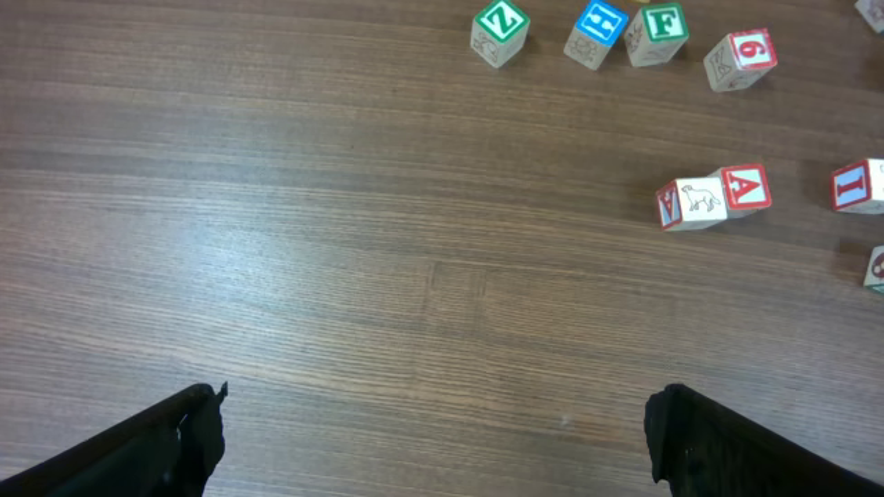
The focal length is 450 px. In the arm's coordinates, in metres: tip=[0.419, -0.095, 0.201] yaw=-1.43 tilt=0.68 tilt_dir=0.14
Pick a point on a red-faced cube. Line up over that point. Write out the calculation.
Red-faced cube: at (858, 180)
Going straight down, the gripper lands at: (440, 369)
Error right in the picture ≈ 0.281 m
Error up in the picture ≈ 0.127 m
Picture right, in the arm's axes = (cos(yaw), sin(yaw)) = (cos(-1.43), sin(-1.43)) = (0.140, -0.990)
Picture up, in the arm's axes = (-sin(yaw), cos(yaw)) = (0.990, 0.140)
Move = error right × picture right + error up × picture up = 0.281 × (0.140, -0.990) + 0.127 × (0.990, 0.140) = (0.165, -0.260) m
Target = tip + move = (0.419, -0.095) + (0.165, -0.260) = (0.584, -0.355) m
Length of the move = √(0.165² + (-0.260)²) = 0.308 m
Already lined up (within 0.02 m)? 0.308 ≥ 0.02, so no
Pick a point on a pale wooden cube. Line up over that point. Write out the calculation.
Pale wooden cube: at (692, 209)
Going straight down, the gripper lands at: (440, 369)
Error right in the picture ≈ 0.162 m
Error up in the picture ≈ 0.102 m
Picture right, in the arm's axes = (cos(yaw), sin(yaw)) = (cos(-1.43), sin(-1.43)) = (0.140, -0.990)
Picture up, in the arm's axes = (-sin(yaw), cos(yaw)) = (0.990, 0.140)
Move = error right × picture right + error up × picture up = 0.162 × (0.140, -0.990) + 0.102 × (0.990, 0.140) = (0.124, -0.146) m
Target = tip + move = (0.419, -0.095) + (0.124, -0.146) = (0.543, -0.241) m
Length of the move = √(0.124² + (-0.146)²) = 0.192 m
Already lined up (within 0.02 m)? 0.192 ≥ 0.02, so no
